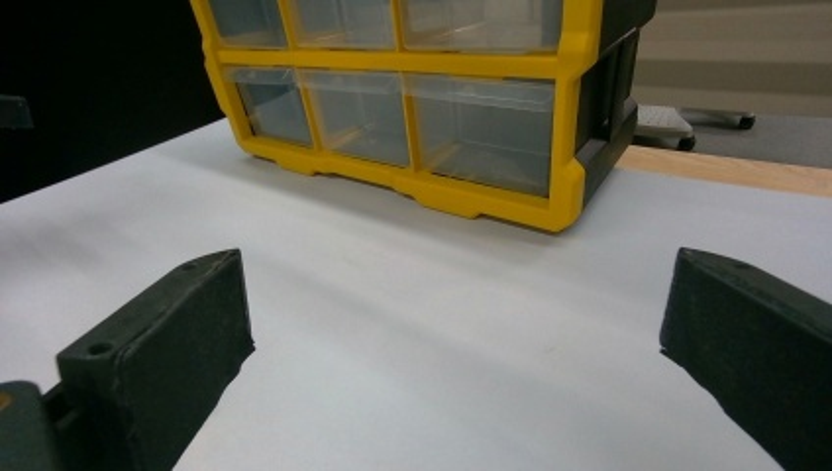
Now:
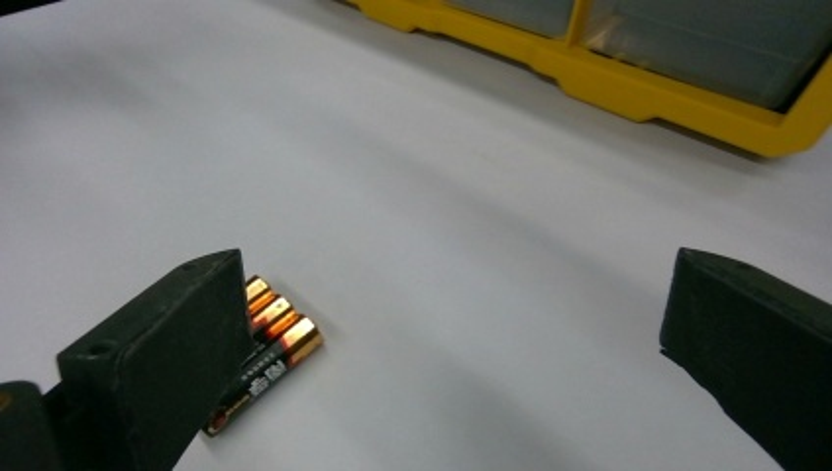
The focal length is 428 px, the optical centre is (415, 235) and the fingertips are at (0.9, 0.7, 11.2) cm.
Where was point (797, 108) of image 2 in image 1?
[551, 193]
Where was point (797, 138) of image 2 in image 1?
[562, 215]
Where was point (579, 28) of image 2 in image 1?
[418, 158]
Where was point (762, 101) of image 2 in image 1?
[538, 192]
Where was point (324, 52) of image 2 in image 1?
[245, 198]
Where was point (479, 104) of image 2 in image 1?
[355, 223]
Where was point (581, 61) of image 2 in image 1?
[423, 181]
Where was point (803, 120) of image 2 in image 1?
[558, 201]
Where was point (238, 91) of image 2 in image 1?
[172, 238]
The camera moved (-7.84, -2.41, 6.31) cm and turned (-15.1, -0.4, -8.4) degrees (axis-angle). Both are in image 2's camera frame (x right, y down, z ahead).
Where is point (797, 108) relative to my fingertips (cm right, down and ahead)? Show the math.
Same point in image 1: (551, 193)
Lens distortion: small
Corrected for the turn = (551, 193) rotated by (15.1, 0.4, 8.4) degrees = (576, 96)
Disparity in x = 576 - 797 = -221 px
Pixels from centre = 576 - 415 = 161 px
Depth = (focal length * move right - pixels from centre * move ahead) / disparity = (428 * (-7.84) - 161 * 6.31) / (-221) = (-3355.52 - 1015.91) / (-221) = -4371.43 / (-221) = 19.8 cm
Right of the camera ~ 17.9 cm
Down from the camera ~ -5.9 cm
From the fingertips = (right, down, depth) - fingertips = (17.9, -5.9, 19.8) - (0.9, 0.7, 11.2) = (17.0, -6.6, 8.6) cm
Between the fingers? no
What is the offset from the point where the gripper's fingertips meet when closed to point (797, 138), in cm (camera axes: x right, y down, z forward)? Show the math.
Same point in image 1: (562, 215)
Lens distortion: small
Corrected for the turn = (562, 215) rotated by (15.1, 0.4, 8.4) degrees = (582, 122)
Disparity in x = 582 - 797 = -215 px
Pixels from centre = 582 - 415 = 167 px
Depth = (focal length * move right - pixels from centre * move ahead) / disparity = (428 * (-7.84) - 167 * 6.31) / (-215) = (-3355.52 - 1053.77) / (-215) = -4409.29 / (-215) = 20.5 cm
Right of the camera ~ 18.5 cm
Down from the camera ~ -4.7 cm
From the fingertips = (right, down, depth) - fingertips = (18.5, -4.7, 20.5) - (0.9, 0.7, 11.2) = (17.6, -5.4, 9.3) cm
Between the fingers? no
